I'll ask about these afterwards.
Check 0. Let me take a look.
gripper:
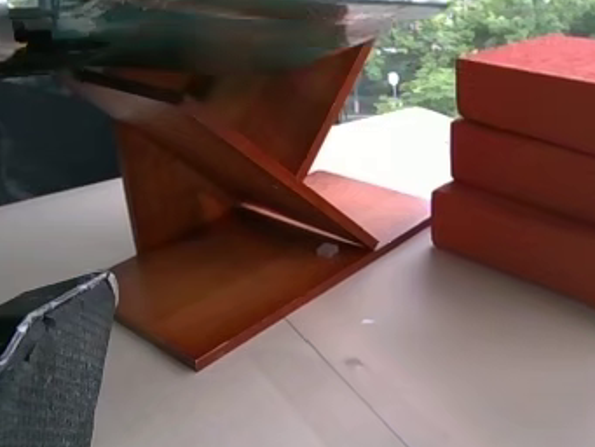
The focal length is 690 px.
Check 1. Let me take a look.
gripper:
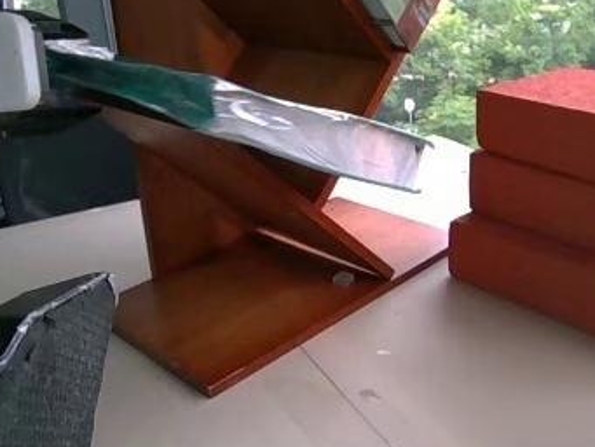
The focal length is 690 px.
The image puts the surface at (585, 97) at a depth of 47.4 cm.
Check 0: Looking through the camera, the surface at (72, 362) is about 8.5 cm away.
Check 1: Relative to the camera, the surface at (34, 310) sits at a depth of 8.0 cm.
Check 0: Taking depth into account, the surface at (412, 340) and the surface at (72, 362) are 37.8 cm apart.
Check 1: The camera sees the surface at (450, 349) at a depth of 45.9 cm.
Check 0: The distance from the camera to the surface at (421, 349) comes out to 43.3 cm.
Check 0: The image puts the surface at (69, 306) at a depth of 8.6 cm.
